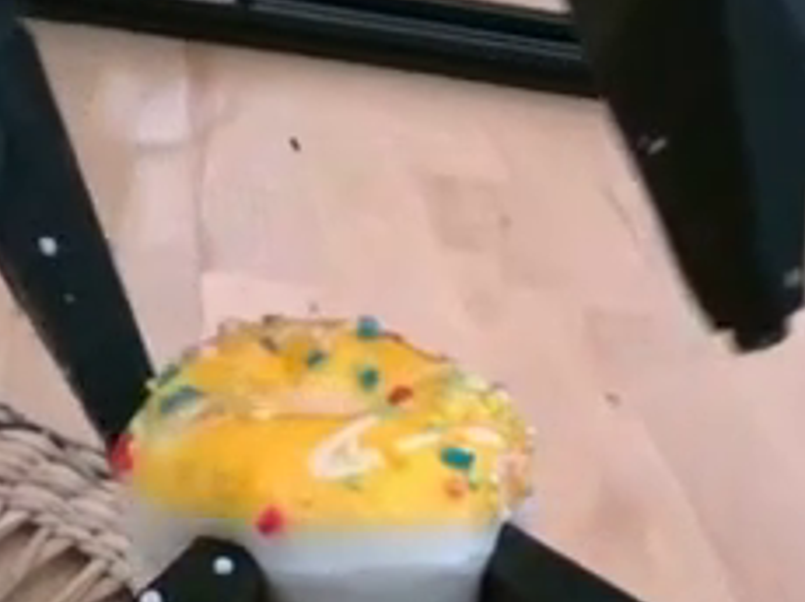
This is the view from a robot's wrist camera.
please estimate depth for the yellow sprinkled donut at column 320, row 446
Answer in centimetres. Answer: In camera coordinates, the yellow sprinkled donut at column 320, row 446 has a depth of 9.5 centimetres.
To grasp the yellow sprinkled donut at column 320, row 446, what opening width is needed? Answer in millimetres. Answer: The span of the yellow sprinkled donut at column 320, row 446 from edge to edge is 35 millimetres.
